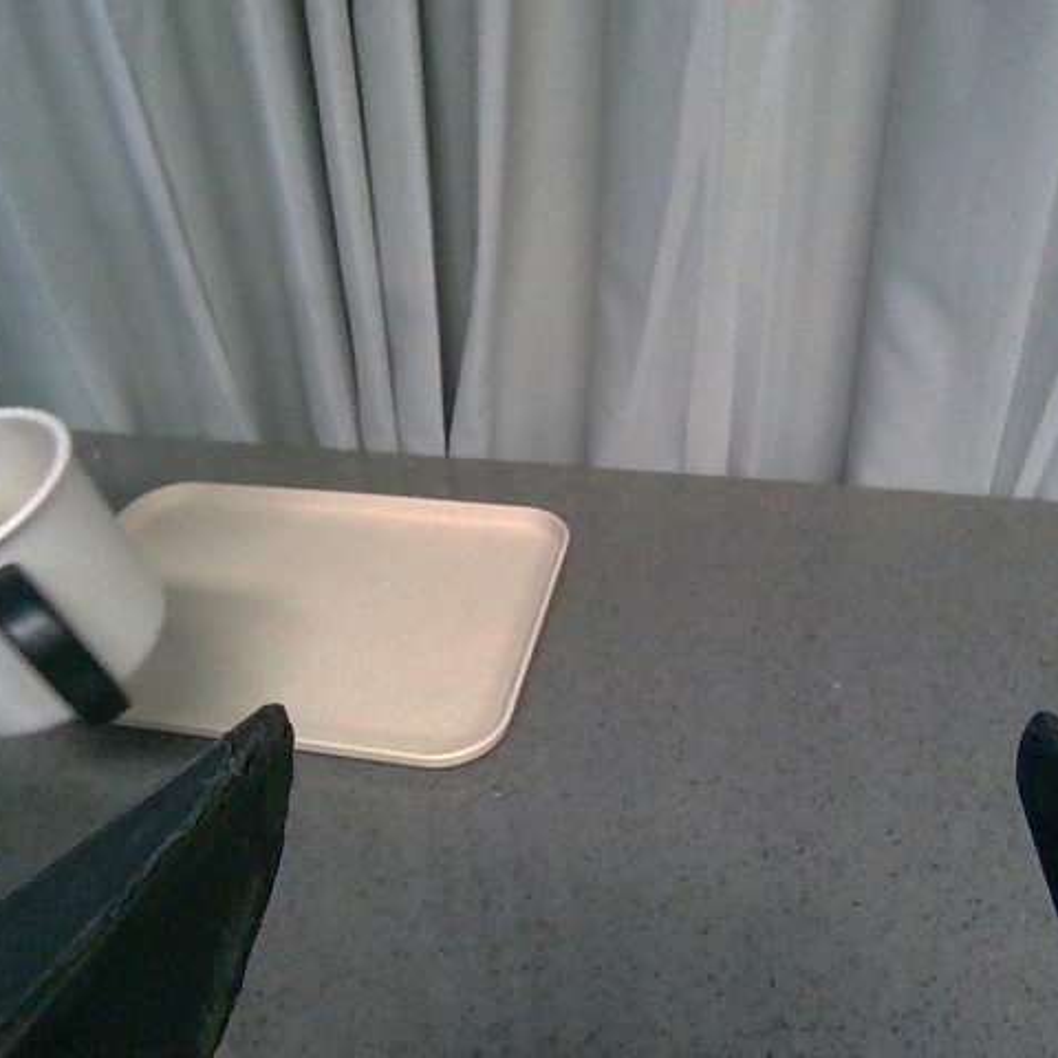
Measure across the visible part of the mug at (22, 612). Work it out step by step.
Real size ≈ 13.5 cm
Edges: (22, 408), (22, 732)
Size in pixels = 732 − 408 = 324 px
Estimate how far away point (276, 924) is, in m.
0.35
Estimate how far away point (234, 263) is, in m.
0.66
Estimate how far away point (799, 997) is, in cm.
32.4
